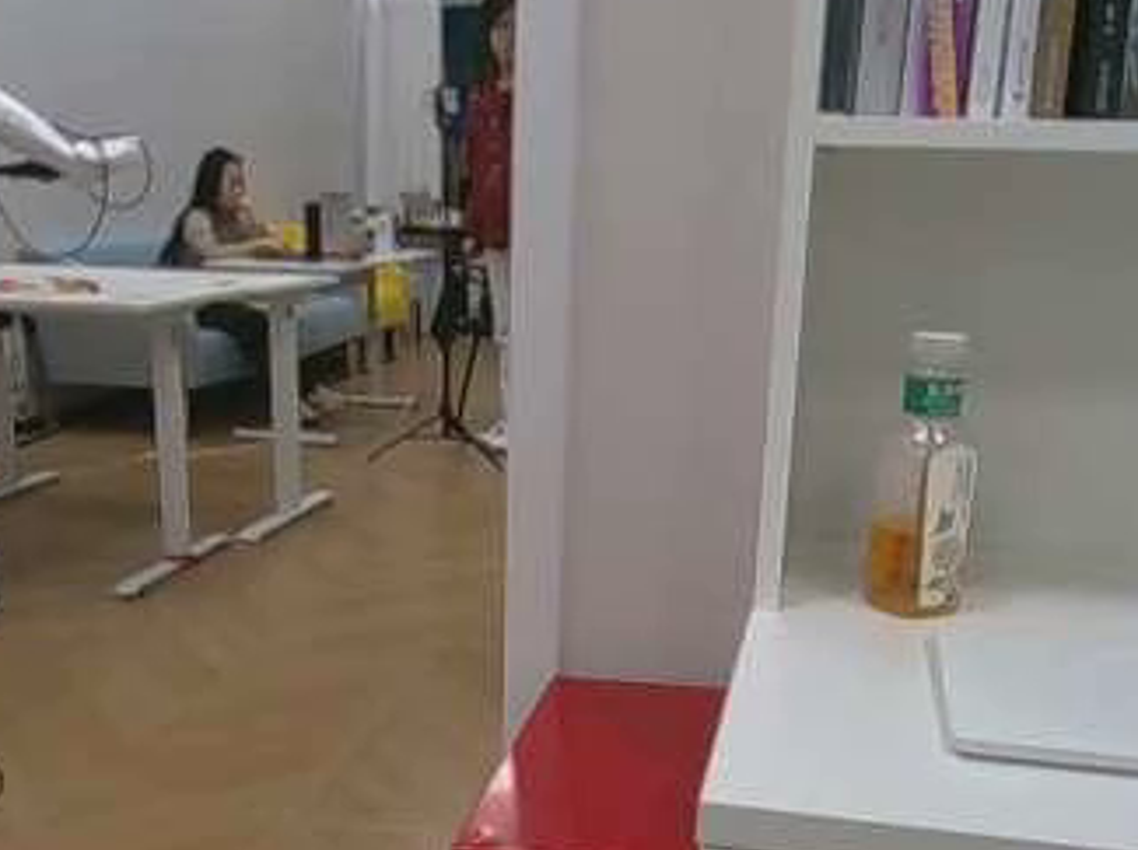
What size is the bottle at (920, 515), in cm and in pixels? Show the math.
Physical span ≈ 20.2 cm
Opposite edges: (908, 617), (943, 332)
Span in the image = √((943 - 908)² + (617 - 332)²) = 287 px
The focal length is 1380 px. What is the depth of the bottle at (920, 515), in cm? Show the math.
Distance from the camera = focal length · physical span / span in the image = 1380 · 20.2 / 287 = 97.1 cm
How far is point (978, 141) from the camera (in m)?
0.886
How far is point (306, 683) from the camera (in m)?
2.917
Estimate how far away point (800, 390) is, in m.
1.188
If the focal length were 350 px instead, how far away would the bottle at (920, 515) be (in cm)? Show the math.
Distance from the camera = focal length · physical span / span in the image = 350 · 20.2 / 287 = 24.6 cm
